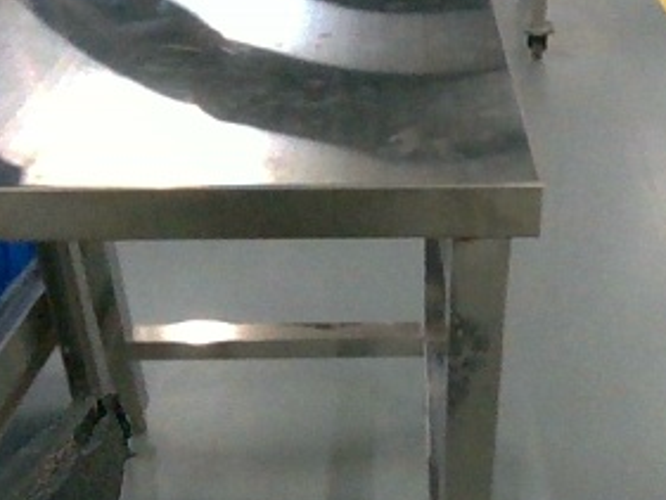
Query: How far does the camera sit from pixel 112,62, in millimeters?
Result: Estimated at 751 mm.
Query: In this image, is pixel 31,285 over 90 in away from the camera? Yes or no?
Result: No
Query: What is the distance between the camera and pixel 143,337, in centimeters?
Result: That's 142.1 cm.
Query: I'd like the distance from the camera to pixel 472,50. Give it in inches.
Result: 29.4 in.
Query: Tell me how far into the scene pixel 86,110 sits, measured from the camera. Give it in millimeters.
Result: 676 mm.
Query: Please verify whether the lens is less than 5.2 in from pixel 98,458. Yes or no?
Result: Yes
